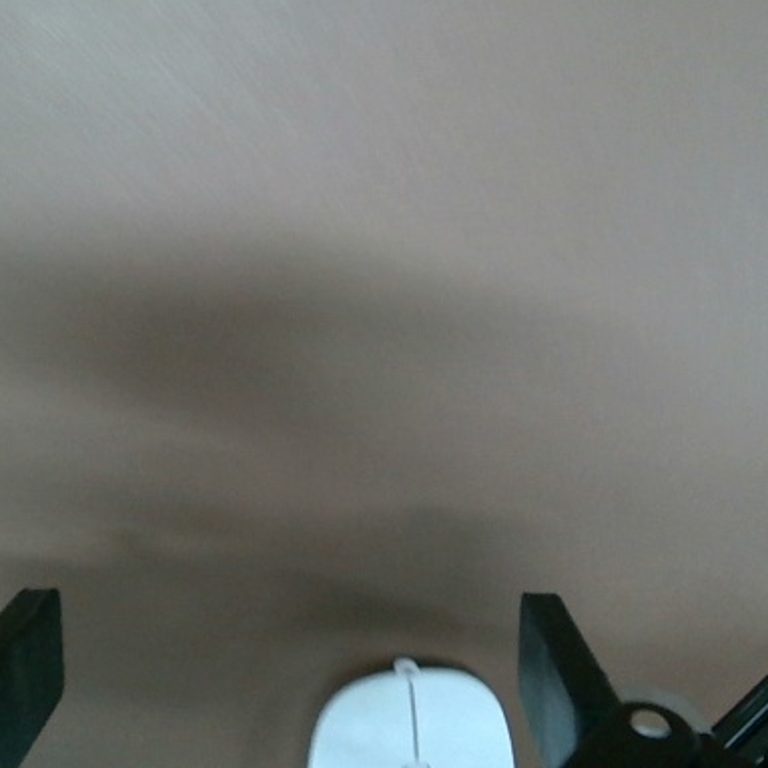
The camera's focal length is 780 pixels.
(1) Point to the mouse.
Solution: <410, 730>
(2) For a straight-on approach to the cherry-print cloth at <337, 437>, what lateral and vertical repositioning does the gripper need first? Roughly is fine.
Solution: No cherry-print cloth in view.
